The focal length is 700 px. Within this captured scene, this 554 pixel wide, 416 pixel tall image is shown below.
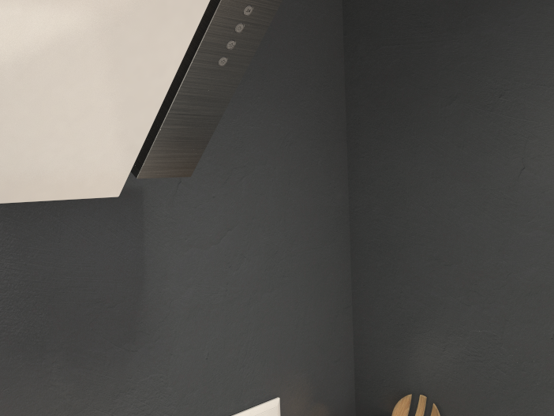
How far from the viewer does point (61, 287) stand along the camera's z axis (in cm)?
77

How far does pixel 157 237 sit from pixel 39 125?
0.97 ft

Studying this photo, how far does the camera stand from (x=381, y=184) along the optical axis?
1.16 m

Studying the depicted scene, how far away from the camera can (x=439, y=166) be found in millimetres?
1093

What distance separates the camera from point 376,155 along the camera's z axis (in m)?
1.16

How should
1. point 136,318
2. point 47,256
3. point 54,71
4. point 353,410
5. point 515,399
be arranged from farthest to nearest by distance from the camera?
point 353,410
point 515,399
point 136,318
point 47,256
point 54,71

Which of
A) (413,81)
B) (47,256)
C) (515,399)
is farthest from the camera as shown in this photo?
(413,81)

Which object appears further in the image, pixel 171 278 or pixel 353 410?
pixel 353 410

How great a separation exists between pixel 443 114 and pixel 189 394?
0.56 meters

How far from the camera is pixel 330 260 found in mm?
1161

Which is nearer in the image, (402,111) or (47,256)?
(47,256)

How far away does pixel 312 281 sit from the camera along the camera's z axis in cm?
112

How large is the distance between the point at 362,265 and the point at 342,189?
13 cm

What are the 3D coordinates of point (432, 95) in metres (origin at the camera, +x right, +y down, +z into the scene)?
(0.24, -0.17, 1.09)

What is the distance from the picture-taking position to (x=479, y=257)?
1.06 m

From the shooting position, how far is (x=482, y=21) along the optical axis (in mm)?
1038

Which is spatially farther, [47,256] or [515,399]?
[515,399]

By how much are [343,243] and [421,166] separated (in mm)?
185

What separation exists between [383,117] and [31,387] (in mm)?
691

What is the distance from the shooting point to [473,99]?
1053mm

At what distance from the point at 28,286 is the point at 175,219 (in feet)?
0.73

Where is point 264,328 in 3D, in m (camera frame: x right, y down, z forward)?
(-0.02, 0.18, 1.03)

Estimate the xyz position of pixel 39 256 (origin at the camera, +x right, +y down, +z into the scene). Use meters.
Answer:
(-0.26, 0.05, 0.74)
